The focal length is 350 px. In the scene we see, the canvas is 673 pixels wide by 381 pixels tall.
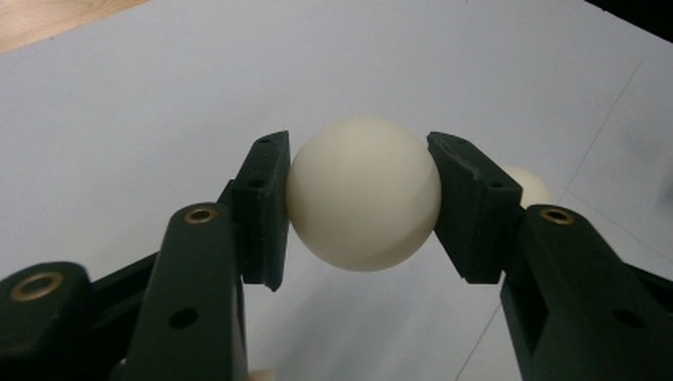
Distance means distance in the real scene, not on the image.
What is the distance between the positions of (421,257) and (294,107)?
0.384ft

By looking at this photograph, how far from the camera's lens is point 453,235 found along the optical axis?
94 mm

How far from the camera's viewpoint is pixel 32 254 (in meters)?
0.15

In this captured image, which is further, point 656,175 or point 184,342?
point 656,175

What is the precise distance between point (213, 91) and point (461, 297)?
18.2cm

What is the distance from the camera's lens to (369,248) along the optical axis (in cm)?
9.2

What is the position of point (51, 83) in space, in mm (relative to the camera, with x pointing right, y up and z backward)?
(-166, 63, -199)

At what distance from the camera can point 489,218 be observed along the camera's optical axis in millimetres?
82

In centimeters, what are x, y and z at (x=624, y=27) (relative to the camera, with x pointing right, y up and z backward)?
(28.0, 15.8, -33.2)

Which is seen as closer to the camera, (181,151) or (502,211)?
(502,211)

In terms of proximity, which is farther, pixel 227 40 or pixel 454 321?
pixel 227 40

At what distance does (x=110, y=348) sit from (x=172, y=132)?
14.9cm

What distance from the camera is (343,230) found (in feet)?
0.30

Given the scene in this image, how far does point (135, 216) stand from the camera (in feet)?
0.53

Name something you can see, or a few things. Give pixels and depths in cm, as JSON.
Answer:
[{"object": "cream ball", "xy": [364, 192], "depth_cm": 8.8}]

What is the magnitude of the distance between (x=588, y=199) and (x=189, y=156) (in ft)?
0.77

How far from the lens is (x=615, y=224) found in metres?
0.20

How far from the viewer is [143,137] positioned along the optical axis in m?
0.19
